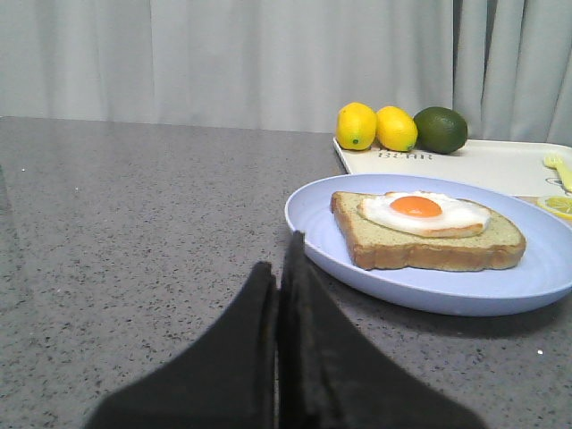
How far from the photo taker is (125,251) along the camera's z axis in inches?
13.26

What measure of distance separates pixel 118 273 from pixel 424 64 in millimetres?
627

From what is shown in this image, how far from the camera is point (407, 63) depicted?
2.464 ft

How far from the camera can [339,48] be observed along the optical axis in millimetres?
737

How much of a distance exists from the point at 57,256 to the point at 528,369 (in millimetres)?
315

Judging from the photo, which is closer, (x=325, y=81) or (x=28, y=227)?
(x=28, y=227)

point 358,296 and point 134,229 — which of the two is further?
point 134,229

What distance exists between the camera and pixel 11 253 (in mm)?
325

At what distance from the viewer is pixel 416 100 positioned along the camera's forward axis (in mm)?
775

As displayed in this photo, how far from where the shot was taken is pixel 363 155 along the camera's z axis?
641mm

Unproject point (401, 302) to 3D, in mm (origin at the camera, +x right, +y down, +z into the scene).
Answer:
(68, 64, 262)

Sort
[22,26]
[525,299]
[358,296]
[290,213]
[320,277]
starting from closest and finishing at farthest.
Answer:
[525,299]
[358,296]
[320,277]
[290,213]
[22,26]

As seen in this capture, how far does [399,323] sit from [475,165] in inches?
16.38

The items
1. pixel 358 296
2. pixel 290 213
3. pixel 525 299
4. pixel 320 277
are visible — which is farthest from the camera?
pixel 290 213

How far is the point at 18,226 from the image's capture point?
1.205 feet

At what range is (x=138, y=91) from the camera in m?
0.750

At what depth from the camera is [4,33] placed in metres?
0.713

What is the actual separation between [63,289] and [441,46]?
2.192 feet

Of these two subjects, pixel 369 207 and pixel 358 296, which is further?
pixel 369 207

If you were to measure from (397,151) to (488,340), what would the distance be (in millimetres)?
435

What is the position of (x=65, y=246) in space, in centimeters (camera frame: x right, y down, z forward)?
(-17.0, 4.0, 34.0)

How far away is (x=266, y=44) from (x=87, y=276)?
1.760 feet

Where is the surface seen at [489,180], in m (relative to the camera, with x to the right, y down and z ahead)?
(0.256, -0.018, 0.556)
